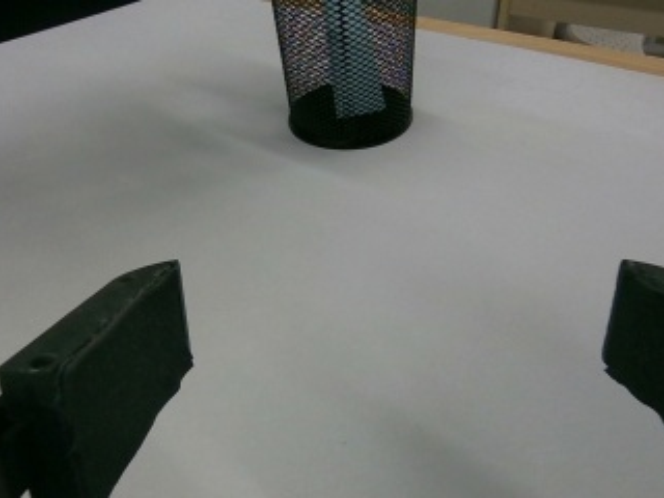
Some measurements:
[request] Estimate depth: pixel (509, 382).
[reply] About 157 mm
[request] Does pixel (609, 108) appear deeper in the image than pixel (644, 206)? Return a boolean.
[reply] True
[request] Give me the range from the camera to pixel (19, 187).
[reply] About 275 mm
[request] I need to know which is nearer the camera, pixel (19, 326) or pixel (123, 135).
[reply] Pixel (19, 326)
